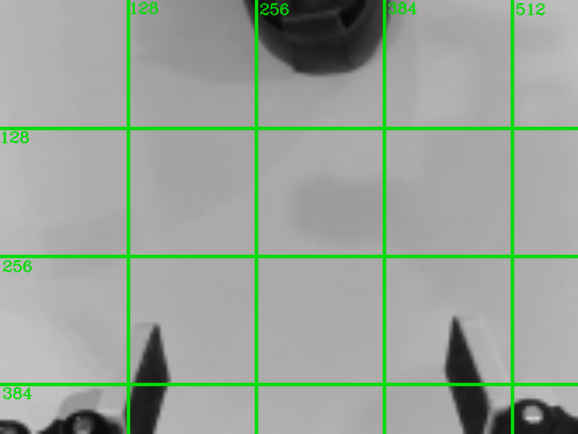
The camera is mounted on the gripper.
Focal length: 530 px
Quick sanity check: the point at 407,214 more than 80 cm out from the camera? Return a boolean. False
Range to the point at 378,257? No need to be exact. 33 cm.
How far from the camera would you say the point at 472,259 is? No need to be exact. 32 cm.
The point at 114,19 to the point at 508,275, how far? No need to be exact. 30 cm.
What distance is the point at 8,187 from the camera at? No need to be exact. 35 cm.
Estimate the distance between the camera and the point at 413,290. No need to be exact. 33 cm.
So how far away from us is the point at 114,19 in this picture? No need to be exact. 31 cm.
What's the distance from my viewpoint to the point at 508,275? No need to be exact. 32 cm.
